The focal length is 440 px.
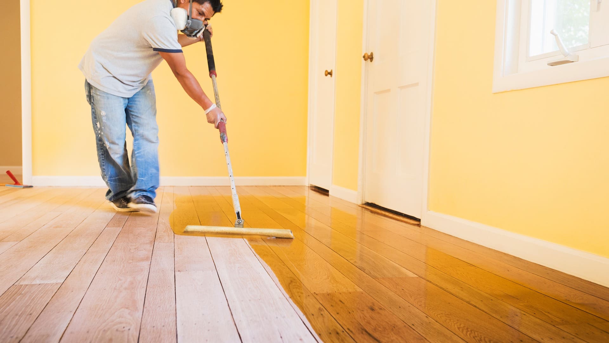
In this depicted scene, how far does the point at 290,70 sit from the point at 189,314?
3.62m

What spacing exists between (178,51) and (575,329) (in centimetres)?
188

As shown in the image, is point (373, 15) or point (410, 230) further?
point (373, 15)

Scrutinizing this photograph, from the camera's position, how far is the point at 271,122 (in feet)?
14.4

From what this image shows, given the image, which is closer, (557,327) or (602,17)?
(557,327)

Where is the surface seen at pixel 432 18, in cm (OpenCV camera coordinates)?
(68, -81, 235)

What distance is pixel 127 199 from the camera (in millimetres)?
2510

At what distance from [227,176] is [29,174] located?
5.53 feet

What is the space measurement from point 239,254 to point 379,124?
1.64m

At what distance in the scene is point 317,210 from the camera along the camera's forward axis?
2.82 m

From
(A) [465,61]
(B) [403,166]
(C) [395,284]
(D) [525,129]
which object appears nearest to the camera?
(C) [395,284]

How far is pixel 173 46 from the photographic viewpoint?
2.09 metres

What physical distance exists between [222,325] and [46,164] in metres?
3.57

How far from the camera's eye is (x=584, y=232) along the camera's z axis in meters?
1.48

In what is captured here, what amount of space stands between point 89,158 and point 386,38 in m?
2.75

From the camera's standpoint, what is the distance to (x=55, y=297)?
1.13 meters

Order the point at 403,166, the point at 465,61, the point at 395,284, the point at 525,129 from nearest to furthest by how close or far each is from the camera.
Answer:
the point at 395,284 → the point at 525,129 → the point at 465,61 → the point at 403,166

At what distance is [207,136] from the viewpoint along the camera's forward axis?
13.7ft

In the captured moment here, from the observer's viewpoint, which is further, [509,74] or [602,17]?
[509,74]

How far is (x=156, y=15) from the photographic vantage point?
2117 millimetres

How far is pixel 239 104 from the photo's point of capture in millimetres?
4266

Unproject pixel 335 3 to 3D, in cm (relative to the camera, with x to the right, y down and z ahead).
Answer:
(27, -144, 379)

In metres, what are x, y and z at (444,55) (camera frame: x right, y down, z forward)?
(0.71, -0.58, 2.24)
